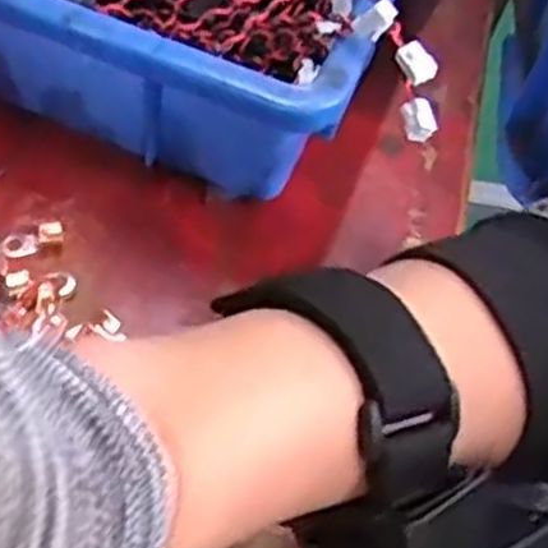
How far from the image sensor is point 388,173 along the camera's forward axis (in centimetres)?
42.1

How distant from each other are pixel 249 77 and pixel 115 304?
4.01 inches

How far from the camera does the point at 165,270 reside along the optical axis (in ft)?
1.210

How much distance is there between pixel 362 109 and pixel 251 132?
11.3 cm

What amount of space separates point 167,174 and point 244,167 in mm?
39

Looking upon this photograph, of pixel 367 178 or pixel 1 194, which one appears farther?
pixel 367 178

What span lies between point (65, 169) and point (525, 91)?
0.239 meters

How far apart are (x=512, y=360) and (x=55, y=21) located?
7.99 inches

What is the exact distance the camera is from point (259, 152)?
1.162ft

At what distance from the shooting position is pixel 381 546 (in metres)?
0.203

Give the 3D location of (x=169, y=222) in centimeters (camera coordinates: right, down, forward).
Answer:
(-4.4, -2.1, 38.2)

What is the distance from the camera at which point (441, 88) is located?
453 millimetres

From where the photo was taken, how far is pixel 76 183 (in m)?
0.386

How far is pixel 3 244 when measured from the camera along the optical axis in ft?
1.194

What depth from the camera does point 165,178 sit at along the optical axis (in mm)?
391

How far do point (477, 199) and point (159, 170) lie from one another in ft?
0.445

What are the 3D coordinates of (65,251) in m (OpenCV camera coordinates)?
(-0.083, -0.009, 0.366)

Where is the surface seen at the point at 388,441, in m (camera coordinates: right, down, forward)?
(0.024, 0.036, 0.207)

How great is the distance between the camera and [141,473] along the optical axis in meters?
0.164
